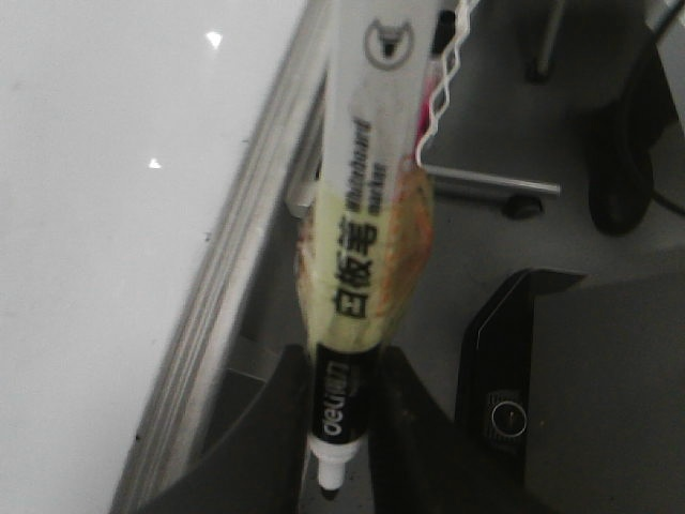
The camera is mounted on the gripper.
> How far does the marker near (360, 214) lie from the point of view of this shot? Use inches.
3.2
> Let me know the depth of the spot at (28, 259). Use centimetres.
14.2
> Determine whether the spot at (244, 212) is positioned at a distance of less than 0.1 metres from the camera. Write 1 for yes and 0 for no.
0
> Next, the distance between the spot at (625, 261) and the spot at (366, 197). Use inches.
44.7
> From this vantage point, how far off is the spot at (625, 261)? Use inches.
41.9
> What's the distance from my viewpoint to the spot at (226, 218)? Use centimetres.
17.8
